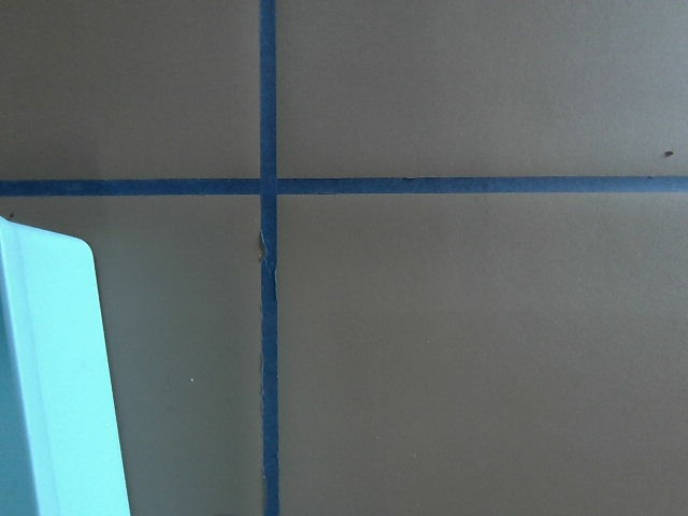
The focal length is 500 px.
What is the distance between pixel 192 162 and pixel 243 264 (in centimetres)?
7.0

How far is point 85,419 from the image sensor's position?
0.253m

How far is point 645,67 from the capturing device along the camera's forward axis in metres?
0.317

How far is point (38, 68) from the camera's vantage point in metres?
0.304

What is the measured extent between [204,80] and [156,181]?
69mm

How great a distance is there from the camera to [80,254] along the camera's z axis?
0.276 meters

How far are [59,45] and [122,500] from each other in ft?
0.904

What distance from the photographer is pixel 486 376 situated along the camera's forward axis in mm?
317

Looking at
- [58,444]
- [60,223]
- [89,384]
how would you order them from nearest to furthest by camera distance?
[58,444] < [89,384] < [60,223]

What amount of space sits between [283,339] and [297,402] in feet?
0.135

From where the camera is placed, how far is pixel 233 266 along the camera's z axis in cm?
31.0

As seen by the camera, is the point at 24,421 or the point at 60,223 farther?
the point at 60,223

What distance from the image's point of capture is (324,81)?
310mm

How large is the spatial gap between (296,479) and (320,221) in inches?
6.45

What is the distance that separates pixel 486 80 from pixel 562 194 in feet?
0.285

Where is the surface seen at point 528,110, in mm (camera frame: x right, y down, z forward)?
(116, -93, 315)

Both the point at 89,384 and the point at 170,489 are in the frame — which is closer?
the point at 89,384

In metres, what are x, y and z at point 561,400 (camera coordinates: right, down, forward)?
(0.139, 0.093, 0.319)

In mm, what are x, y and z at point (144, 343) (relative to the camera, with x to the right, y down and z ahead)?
(-125, 54, 309)

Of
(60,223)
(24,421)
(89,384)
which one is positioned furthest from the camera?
(60,223)

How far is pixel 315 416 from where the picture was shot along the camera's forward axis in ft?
1.030

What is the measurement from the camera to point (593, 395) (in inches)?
12.59

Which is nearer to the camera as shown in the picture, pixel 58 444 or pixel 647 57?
pixel 58 444
